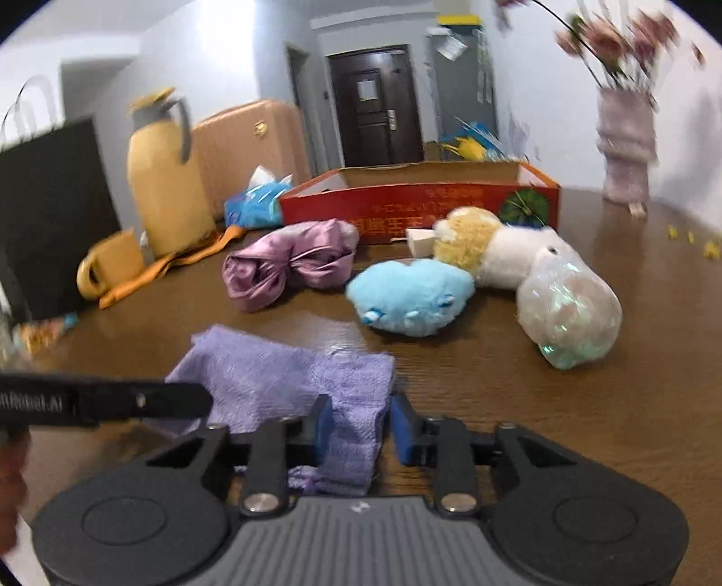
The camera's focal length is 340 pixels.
the depth at the yellow flask at [166, 180]? No need to be exact. Don't use digits.
Forty-seven centimetres.
Tell me which of the point at [161, 192] and the cloth at [280, 382] sits nearer to the lens.
The cloth at [280, 382].
Please tell me the depth of the mug at [108, 266] as seen from the camera. No need to be exact. Don't use digits.
Forty-two centimetres.
what depth is the point at [263, 469] at
No need to be exact. Don't use digits.
Seven centimetres.
Depth reading at the point at [470, 93]? No need to be exact. Don't use digits.
Two hundred thirty-three centimetres.
